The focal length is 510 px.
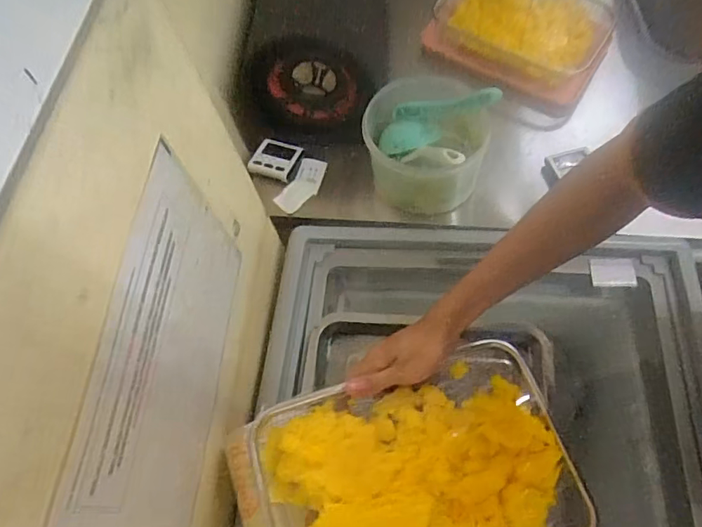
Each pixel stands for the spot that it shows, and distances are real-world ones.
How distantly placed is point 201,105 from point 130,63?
0.378 ft

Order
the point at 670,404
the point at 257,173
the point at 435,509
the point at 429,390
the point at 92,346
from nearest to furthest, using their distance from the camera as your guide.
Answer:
the point at 92,346 < the point at 435,509 < the point at 429,390 < the point at 670,404 < the point at 257,173

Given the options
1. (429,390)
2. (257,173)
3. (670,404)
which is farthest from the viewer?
(257,173)

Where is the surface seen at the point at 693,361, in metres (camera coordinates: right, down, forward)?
(0.446, 0.128, 0.624)

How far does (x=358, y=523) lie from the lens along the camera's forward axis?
1.488ft

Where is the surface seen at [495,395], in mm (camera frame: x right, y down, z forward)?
(158, 145, 543)

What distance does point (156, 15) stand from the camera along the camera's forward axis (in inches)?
16.39

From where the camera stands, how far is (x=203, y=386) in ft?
1.652

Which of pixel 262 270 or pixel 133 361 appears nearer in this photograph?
pixel 133 361

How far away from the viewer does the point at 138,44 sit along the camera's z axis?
0.393 meters

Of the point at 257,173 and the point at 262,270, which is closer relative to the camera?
the point at 262,270

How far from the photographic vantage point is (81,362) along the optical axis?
0.345 m

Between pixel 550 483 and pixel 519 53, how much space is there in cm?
69.9

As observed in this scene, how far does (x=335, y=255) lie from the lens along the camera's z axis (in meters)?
0.723

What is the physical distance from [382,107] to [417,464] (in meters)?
0.497

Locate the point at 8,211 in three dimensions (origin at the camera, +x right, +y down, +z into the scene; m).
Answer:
(-0.175, -0.027, 0.278)

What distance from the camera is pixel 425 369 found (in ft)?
1.662

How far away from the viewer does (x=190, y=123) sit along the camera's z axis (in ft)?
1.559

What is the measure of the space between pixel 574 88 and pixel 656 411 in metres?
0.541

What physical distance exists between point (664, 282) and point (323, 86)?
0.552 meters

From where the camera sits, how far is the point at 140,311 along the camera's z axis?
40.5cm

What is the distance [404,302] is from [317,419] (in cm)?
29.5

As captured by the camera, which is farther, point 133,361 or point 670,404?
point 670,404
